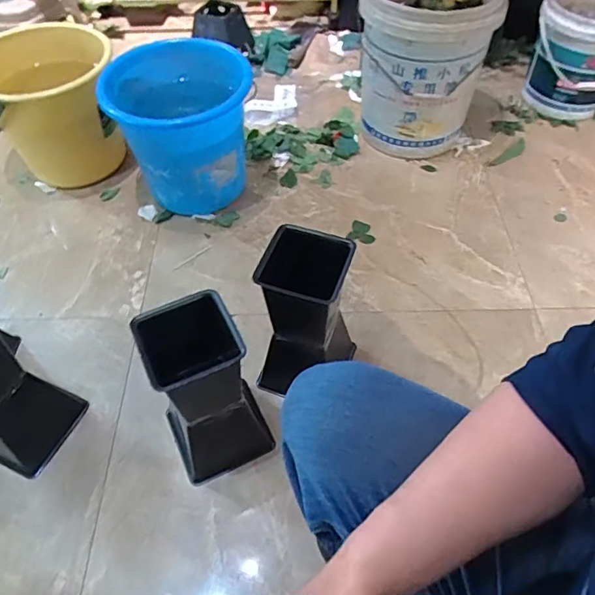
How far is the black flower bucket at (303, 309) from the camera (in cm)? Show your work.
Endpoints: (285, 223), (284, 395)
Physical size ≈ 27.8 cm
Apparent size = √((285 - 284)² + (395 - 223)²) = 172 px
Focal length ≈ 500 px
Depth = focal length · physical size / apparent size = 500 · 27.8 / 172 = 80.8 cm
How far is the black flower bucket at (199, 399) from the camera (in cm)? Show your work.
Endpoints: (173, 301), (241, 466)
Physical size ≈ 26.4 cm
Apparent size = √((241 - 173)² + (466 - 301)²) = 178 px
Depth = focal length · physical size / apparent size = 500 · 26.4 / 178 = 74.2 cm
